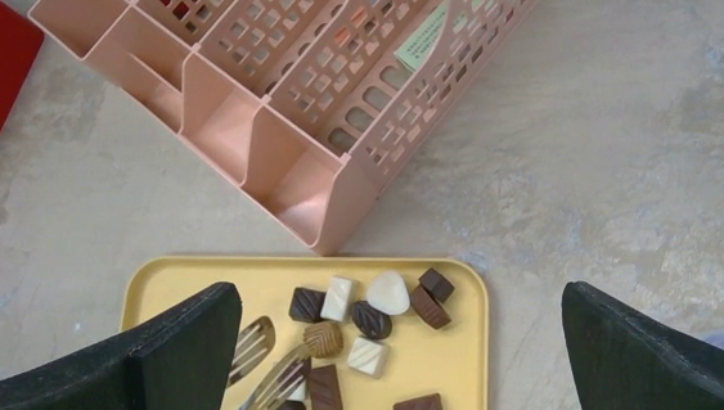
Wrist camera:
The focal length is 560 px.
> Give me the depth of the chocolate at (372,320). Tell me briefly.
Looks like 0.418m.
> what is distance of the point at (511,142) to the camera
Tell me briefly.
0.448m or so.
> Report the depth value at the point at (706,21). Tell me briefly.
Looks like 0.434m.
> Checking: how far is the point at (139,253) from my camera right now? Tell me briefly.
0.511m from the camera.
> Can you tell me which is farther away, the point at (293,157) or the point at (674,154)? Answer in a sentence.
It's the point at (293,157).
> Estimate the distance from the camera to the point at (292,80). Tell me briefly.
Around 0.424m.
